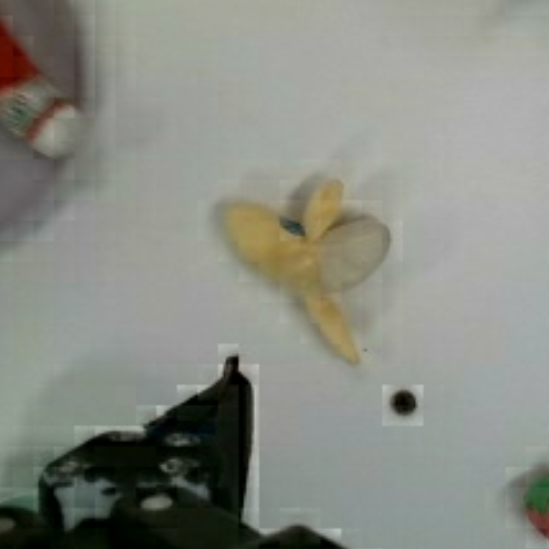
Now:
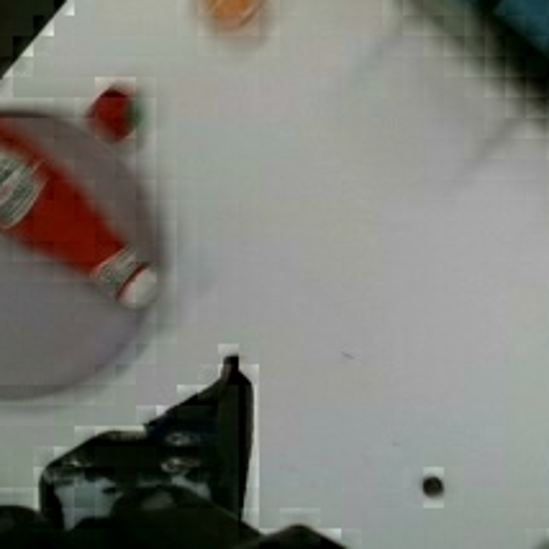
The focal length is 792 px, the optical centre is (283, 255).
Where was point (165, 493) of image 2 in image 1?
on the gripper
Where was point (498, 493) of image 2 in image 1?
out of view
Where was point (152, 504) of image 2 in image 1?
on the gripper
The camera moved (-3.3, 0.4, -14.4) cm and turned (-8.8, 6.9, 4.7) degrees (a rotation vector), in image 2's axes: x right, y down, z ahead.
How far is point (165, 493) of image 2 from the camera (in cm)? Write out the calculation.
Same point in image 1: it moves with the camera, so can't triangulate
Estimated depth ≈ 10.2 cm
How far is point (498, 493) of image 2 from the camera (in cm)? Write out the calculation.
Same point in image 1: out of view, so can't triangulate
Estimated depth ≈ 68.5 cm
